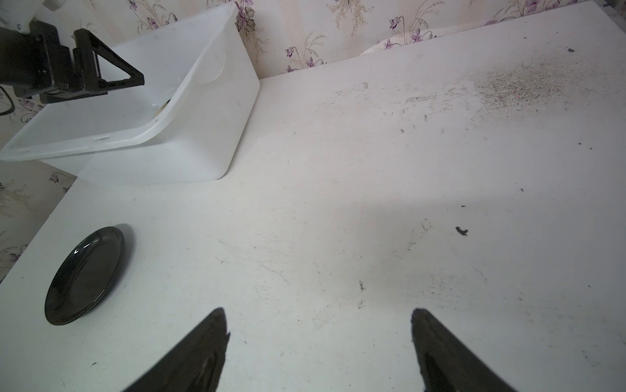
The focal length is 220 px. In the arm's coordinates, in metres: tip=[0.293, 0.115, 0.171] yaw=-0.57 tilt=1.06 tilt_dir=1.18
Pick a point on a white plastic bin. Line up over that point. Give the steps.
White plastic bin: pixel (107, 138)
Where the gripper would land: (362, 332)
Error right in the picture ~ -0.284 m
Error up in the picture ~ 0.204 m
Picture right, in the arm's axes = (cos(yaw), sin(yaw)) = (cos(-0.57), sin(-0.57)) = (0.842, -0.540)
Picture up, in the arm's axes = (-sin(yaw), cos(yaw)) = (0.540, 0.842)
Move = error right * picture right + error up * picture up = -0.284 * (0.842, -0.540) + 0.204 * (0.540, 0.842) = (-0.129, 0.325) m
Target = tip + move = (0.293, 0.115) + (-0.129, 0.325) = (0.164, 0.440) m
Distance to move = sqrt((-0.129)**2 + 0.325**2) = 0.350 m
Already lined up (within 0.02 m)? 0.350 >= 0.02, so no
